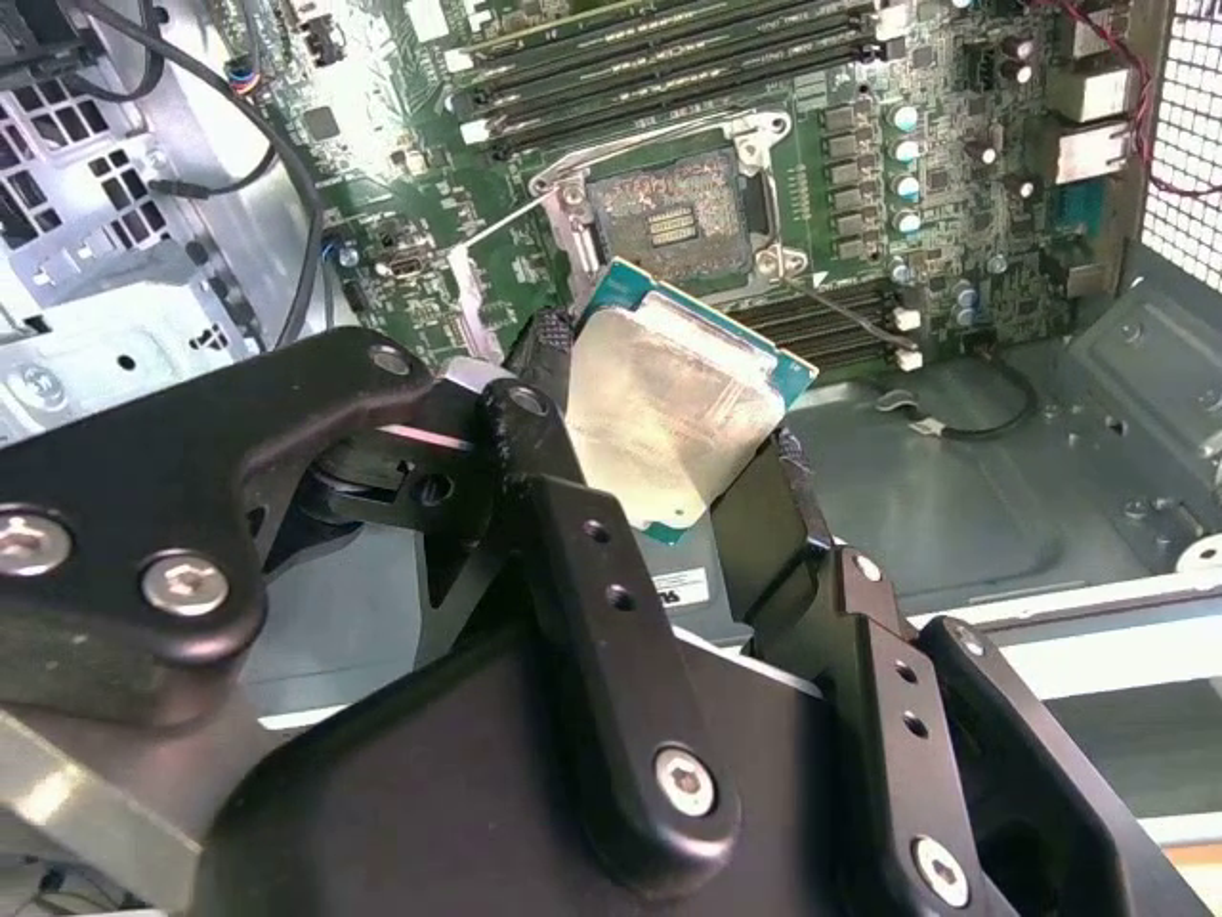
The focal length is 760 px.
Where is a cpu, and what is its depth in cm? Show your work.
Pixel: (657, 392)
Edges: (571, 354), (747, 459)
Size in the image = √((747 - 571)² + (459 - 354)²) = 205 px
Physical size ≈ 4.1 cm
Depth = focal length · physical size / size in the image = 760 · 4.1 / 205 = 15.2 cm
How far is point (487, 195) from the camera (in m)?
0.302
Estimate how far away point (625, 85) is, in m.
0.276
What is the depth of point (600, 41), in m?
0.267
